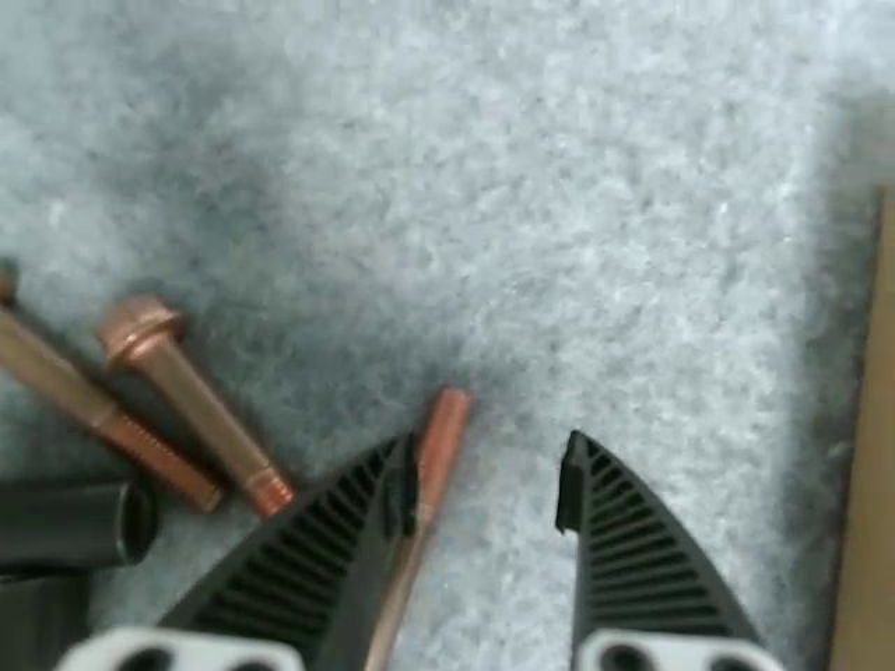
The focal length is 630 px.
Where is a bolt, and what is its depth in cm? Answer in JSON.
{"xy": [137, 329], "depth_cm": 12.7}
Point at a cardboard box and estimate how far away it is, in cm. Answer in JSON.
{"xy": [864, 604], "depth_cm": 13.4}
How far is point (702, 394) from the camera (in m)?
0.153
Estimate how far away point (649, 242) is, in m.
0.161
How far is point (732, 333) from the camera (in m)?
0.158
